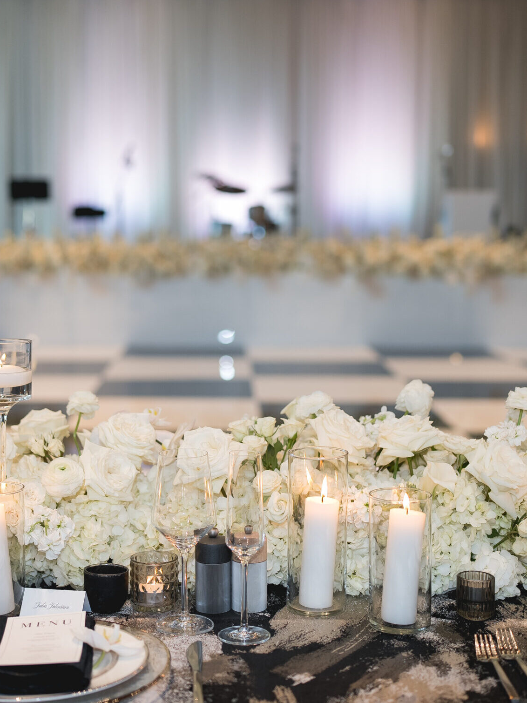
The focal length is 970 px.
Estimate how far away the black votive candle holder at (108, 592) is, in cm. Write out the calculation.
Edge pixels: (105, 563), (105, 614)
True span ≈ 6.4 cm
Span in the image = 614 - 563 = 51 px
Depth = focal length · true span / span in the image = 970 · 6.4 / 51 = 121.7 cm
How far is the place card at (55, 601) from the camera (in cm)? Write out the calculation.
Edge pixels: (19, 610), (91, 610)
True span ≈ 8.6 cm
Span in the image = 91 - 19 = 72 px
Depth = focal length · true span / span in the image = 970 · 8.6 / 72 = 115.9 cm
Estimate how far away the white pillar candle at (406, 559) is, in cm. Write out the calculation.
Edge pixels: (407, 495), (395, 624)
True span ≈ 15.2 cm
Span in the image = √((407 - 395)² + (624 - 495)²) = 130 px
Depth = focal length · true span / span in the image = 970 · 15.2 / 130 = 113.4 cm
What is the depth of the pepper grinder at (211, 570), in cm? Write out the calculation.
Edge pixels: (213, 527), (213, 614)
True span ≈ 10.8 cm
Span in the image = 614 - 527 = 87 px
Depth = focal length · true span / span in the image = 970 · 10.8 / 87 = 120.4 cm
